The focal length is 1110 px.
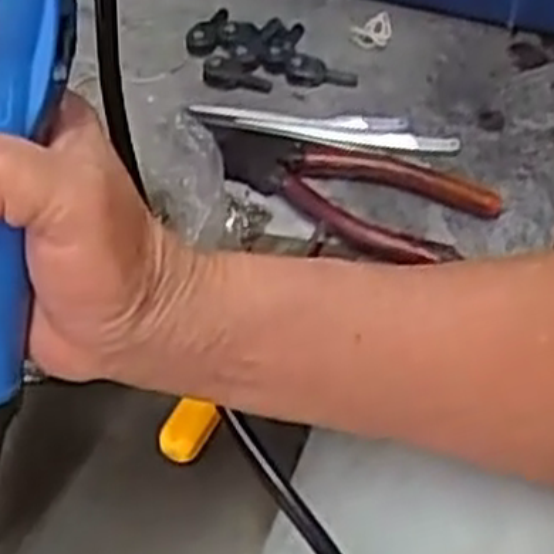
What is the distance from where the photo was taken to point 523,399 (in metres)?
0.35

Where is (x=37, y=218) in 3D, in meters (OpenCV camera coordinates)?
(-0.064, -0.016, 0.295)

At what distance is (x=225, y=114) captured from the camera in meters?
0.51

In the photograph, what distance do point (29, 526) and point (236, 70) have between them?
0.23m

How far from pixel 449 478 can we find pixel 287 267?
103 millimetres

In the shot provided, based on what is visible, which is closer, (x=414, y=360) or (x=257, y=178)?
(x=414, y=360)

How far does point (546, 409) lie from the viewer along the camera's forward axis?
0.36m

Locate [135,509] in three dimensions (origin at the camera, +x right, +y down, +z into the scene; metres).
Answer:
(-0.051, 0.082, 0.405)

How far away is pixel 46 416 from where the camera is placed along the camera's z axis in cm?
41.5

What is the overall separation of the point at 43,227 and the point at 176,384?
0.252ft

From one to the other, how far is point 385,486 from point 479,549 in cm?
3.6

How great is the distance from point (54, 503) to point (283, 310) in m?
0.13

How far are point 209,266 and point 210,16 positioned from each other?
25.8 centimetres

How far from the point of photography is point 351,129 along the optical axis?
506 millimetres

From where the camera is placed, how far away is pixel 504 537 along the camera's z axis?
38.6cm

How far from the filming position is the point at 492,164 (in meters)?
0.49

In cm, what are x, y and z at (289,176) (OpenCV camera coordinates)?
(0.5, -4.4, 48.4)

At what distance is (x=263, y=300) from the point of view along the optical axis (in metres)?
0.34

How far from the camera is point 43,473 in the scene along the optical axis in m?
0.41
